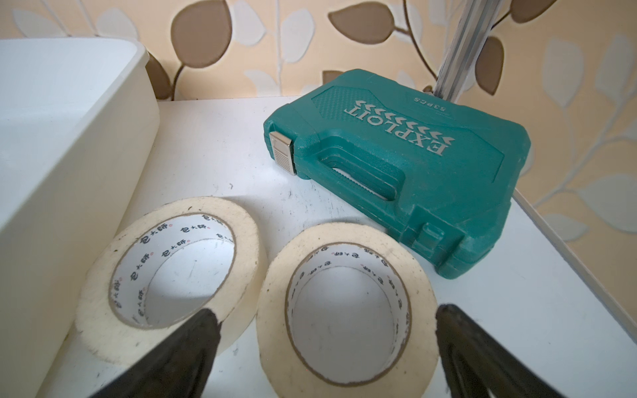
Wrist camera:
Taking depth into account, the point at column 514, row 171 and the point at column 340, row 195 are 15.5 cm apart.
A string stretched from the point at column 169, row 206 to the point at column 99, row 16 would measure 30.7 cm.
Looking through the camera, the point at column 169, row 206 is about 18.8 cm away.
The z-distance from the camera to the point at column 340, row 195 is 21.8 cm.
